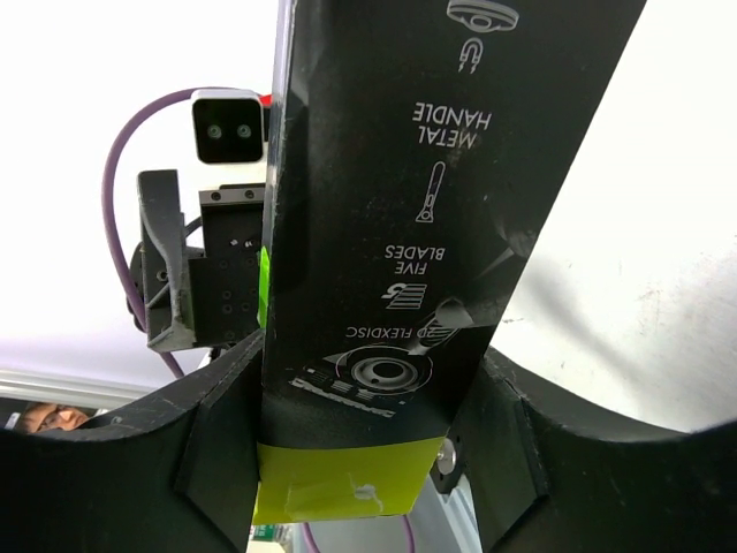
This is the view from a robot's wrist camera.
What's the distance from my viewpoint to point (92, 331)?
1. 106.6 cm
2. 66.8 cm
2
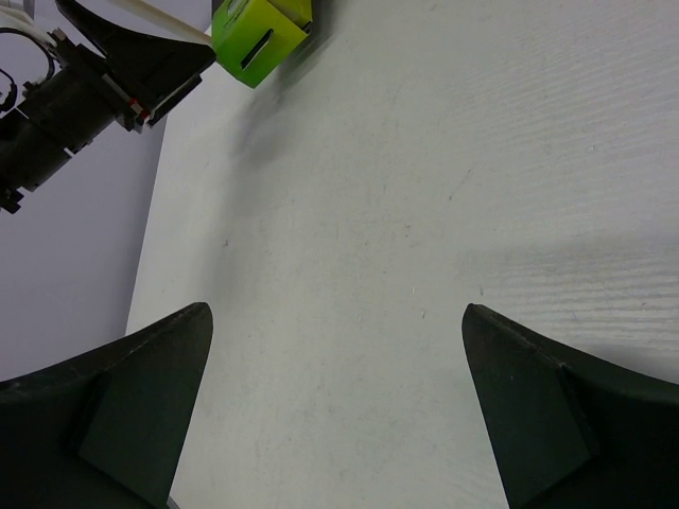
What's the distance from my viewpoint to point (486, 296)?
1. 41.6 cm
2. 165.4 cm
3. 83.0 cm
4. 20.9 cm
4
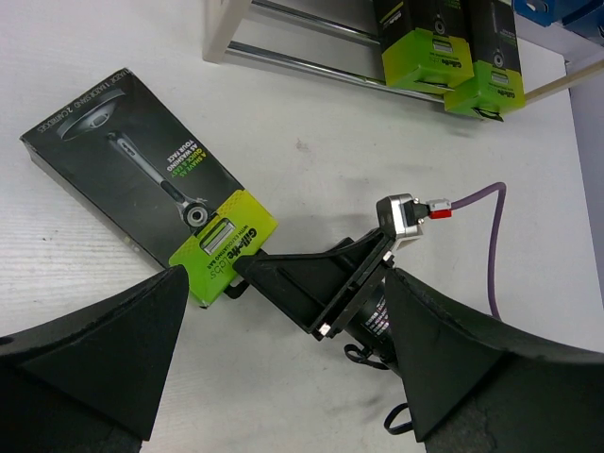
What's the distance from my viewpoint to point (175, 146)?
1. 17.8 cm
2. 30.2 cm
2
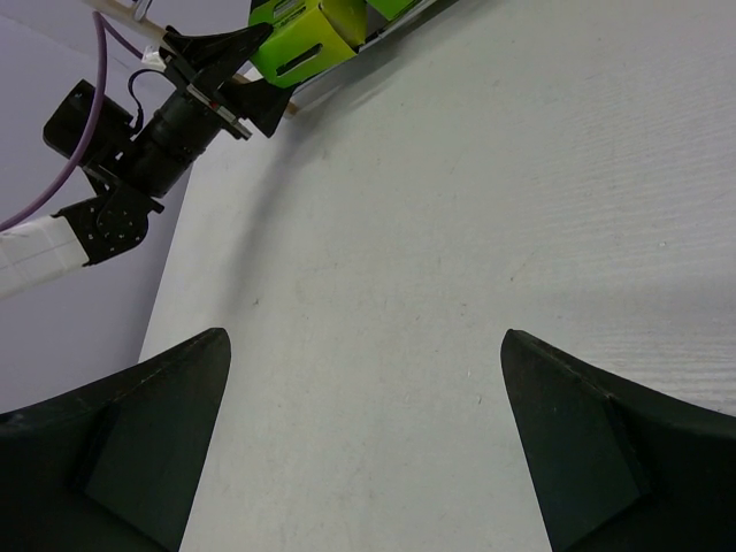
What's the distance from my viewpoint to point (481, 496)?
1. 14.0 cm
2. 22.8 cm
2
